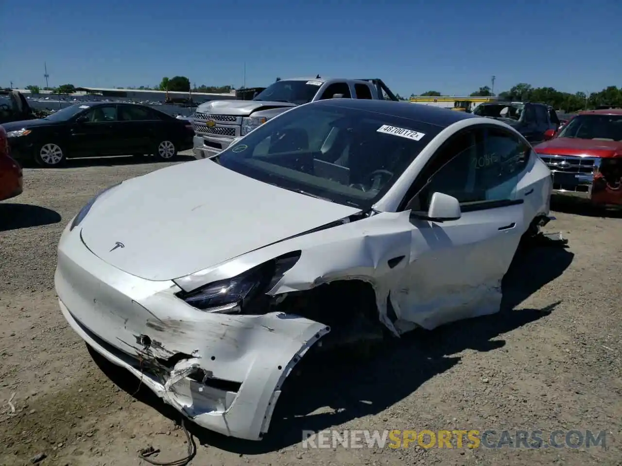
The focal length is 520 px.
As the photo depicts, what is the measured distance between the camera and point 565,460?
2760 mm

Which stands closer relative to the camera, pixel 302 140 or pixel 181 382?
pixel 181 382

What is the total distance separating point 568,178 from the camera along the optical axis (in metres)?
8.48

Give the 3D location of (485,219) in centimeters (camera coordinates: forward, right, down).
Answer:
(389, 131, -10)

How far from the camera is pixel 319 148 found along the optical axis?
13.5 feet

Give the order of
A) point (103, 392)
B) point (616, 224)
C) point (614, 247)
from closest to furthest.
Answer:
1. point (103, 392)
2. point (614, 247)
3. point (616, 224)

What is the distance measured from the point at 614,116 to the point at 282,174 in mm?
8278

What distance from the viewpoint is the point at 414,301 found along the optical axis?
3.45 m

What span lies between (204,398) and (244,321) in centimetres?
42

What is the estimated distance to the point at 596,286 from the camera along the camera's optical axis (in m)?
5.25

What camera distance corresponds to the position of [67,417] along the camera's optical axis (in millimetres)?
2803

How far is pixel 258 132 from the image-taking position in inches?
181

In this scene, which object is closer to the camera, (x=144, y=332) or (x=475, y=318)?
(x=144, y=332)

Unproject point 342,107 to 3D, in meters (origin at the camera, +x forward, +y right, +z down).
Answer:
(4.48, 0.27, -1.09)

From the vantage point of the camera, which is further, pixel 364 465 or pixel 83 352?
pixel 83 352

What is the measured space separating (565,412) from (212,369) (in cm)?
216

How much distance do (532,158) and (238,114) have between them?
244 inches

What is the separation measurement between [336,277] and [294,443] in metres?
0.89

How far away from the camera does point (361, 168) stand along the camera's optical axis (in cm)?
368

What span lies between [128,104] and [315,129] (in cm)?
966

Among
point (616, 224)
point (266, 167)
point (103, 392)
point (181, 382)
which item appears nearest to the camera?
point (181, 382)

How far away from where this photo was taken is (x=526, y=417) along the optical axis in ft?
10.1

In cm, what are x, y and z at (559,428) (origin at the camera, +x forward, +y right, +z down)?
(299, 143, 113)
